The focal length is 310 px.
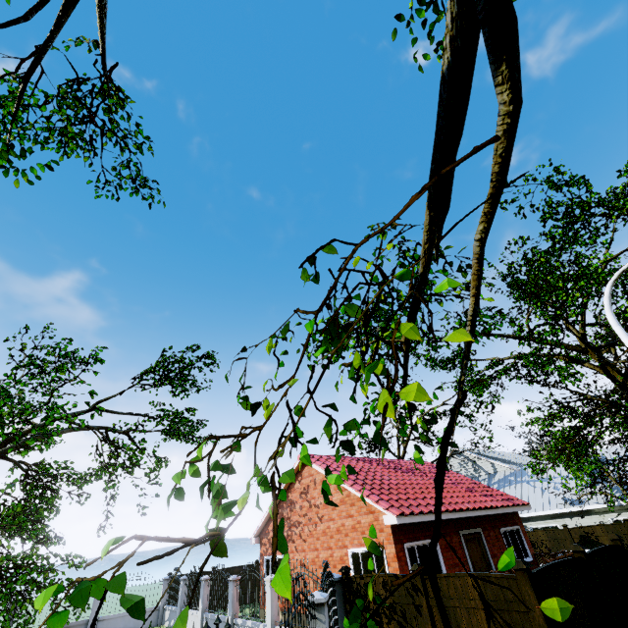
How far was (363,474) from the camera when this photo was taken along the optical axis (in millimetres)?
15031

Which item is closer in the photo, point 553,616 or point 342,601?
point 553,616

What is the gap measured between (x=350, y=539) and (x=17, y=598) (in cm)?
1677

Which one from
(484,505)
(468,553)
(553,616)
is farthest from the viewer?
(484,505)

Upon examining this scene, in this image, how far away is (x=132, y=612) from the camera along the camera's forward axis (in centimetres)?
105

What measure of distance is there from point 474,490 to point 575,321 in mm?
11141

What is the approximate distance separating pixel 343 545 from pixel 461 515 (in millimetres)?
5055

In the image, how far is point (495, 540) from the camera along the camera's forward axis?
14469mm

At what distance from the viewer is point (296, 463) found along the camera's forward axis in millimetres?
16547

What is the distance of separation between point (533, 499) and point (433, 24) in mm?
30360

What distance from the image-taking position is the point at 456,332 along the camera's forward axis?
1.14 metres

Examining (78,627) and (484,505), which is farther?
(78,627)

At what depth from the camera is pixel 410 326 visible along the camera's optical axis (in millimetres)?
1626

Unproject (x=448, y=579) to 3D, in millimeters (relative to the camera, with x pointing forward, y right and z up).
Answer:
(7074, 3040, -5980)

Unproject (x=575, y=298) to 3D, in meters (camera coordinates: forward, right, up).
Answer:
(9.15, 7.62, 0.44)

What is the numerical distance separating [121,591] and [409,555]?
13.5m

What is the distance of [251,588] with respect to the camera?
22656mm

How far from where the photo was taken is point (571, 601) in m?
6.41

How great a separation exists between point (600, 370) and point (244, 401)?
1860 centimetres

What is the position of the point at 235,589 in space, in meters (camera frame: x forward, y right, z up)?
(13.53, -3.36, -11.86)

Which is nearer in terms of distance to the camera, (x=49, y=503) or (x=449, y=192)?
(x=449, y=192)

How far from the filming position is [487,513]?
14.1m

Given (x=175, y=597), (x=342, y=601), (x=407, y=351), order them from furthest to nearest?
(x=175, y=597)
(x=342, y=601)
(x=407, y=351)
